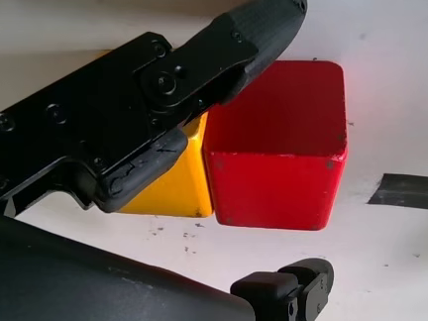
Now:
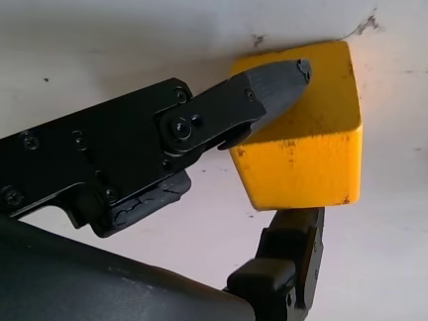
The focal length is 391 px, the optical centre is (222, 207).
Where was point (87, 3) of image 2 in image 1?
out of view
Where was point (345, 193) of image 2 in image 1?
moved
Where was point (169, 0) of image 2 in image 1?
[31, 30]
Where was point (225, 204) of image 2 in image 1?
[125, 222]
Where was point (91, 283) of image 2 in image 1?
on the gripper
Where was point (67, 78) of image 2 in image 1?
out of view
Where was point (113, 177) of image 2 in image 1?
on the gripper
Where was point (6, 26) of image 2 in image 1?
out of view
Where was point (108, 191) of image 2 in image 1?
on the gripper
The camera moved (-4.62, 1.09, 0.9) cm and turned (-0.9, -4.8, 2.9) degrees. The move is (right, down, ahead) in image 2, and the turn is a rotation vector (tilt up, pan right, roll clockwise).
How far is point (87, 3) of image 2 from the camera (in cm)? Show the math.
Same point in image 1: out of view, so can't triangulate
Estimated depth ≈ 15.5 cm
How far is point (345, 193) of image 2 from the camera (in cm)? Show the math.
Same point in image 1: it moved, so can't triangulate
Estimated depth ≈ 14.2 cm
